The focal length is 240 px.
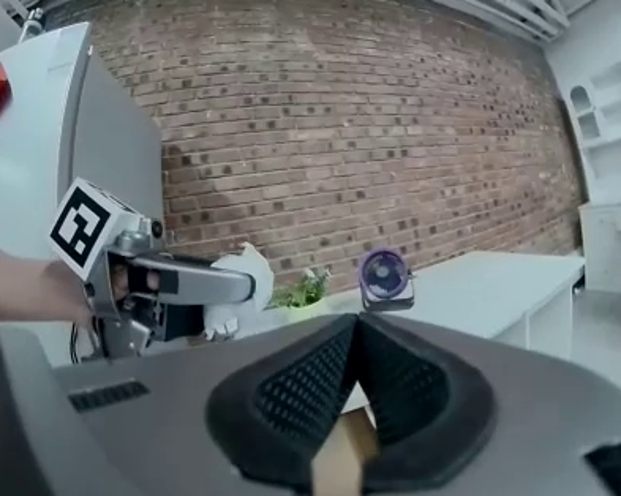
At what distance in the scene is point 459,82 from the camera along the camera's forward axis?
1034 mm

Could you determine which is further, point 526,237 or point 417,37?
point 526,237

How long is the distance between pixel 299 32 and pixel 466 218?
4.373 feet

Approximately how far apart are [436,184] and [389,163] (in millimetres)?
289

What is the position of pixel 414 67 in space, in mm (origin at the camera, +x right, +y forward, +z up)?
(554, 984, 1000)

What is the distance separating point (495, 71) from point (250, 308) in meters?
2.068

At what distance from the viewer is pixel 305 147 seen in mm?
951

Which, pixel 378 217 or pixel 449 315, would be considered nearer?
pixel 449 315

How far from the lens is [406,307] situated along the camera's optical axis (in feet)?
2.304

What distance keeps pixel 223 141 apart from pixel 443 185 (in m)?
1.067

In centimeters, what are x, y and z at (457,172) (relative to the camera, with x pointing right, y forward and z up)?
(78.8, 107.1, 38.6)

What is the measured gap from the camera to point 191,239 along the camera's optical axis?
92.1cm

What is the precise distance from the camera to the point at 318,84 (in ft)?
3.048

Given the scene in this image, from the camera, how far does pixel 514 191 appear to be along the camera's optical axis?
114.9 cm

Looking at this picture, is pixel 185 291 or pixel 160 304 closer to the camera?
pixel 185 291

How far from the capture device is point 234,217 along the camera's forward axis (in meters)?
0.937

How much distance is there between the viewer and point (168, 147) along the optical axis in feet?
2.868

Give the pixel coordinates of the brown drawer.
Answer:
(340, 476)
